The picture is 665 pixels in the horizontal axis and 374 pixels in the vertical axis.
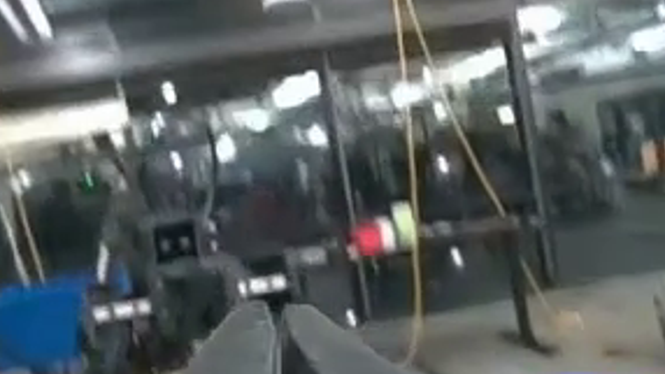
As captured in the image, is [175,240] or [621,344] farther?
[621,344]

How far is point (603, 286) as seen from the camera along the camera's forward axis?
17.323ft

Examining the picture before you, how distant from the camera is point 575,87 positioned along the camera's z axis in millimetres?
5293

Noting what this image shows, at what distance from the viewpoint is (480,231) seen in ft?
16.79

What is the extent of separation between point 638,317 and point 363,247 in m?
1.64

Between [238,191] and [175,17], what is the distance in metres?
1.19

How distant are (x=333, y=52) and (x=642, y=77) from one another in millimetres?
2069

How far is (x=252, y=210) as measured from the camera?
489.7 centimetres

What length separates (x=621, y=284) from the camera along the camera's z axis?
530.3 centimetres

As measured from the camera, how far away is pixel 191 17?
15.850ft

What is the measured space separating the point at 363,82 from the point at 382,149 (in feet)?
1.50

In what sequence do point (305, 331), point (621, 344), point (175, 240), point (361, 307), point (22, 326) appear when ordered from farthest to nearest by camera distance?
1. point (361, 307)
2. point (621, 344)
3. point (22, 326)
4. point (175, 240)
5. point (305, 331)

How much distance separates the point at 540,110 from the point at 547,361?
1.86m

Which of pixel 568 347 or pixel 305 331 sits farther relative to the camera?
pixel 568 347

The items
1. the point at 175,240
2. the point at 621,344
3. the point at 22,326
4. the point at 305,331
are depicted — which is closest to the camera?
the point at 305,331

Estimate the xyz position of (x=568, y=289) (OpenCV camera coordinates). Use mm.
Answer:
(1534, 680, 5264)

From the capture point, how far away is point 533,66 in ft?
17.23

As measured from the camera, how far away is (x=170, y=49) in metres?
4.80

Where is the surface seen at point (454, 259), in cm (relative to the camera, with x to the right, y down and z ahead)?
(78.5, 47.9, 517.7)

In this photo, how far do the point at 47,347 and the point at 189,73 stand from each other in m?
2.97

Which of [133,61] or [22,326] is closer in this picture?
[22,326]

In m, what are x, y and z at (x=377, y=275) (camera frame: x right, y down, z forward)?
(0.278, 0.581, 5.064)

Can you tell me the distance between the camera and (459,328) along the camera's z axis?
493.5 cm
